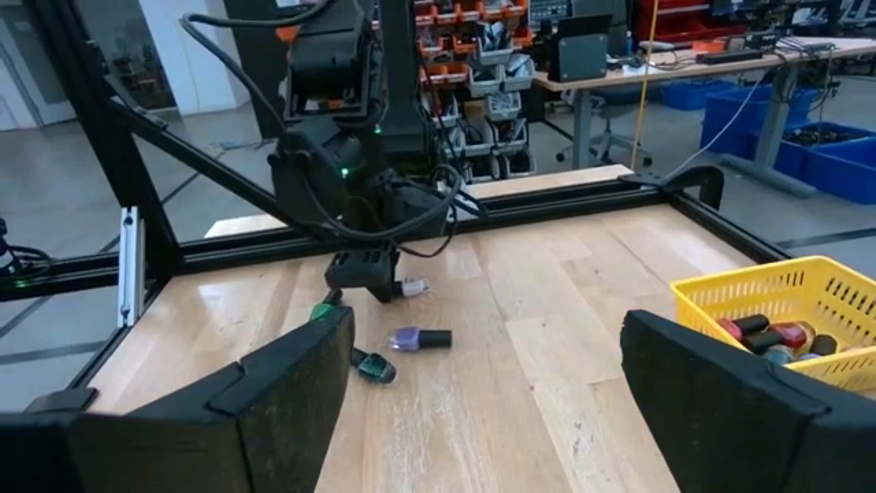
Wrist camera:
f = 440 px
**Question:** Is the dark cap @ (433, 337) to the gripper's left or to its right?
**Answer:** left

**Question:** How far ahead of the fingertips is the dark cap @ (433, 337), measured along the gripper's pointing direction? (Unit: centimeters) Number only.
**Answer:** 26.9

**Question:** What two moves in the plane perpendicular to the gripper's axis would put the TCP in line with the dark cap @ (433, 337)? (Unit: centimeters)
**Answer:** left by 1.8, down by 17.2

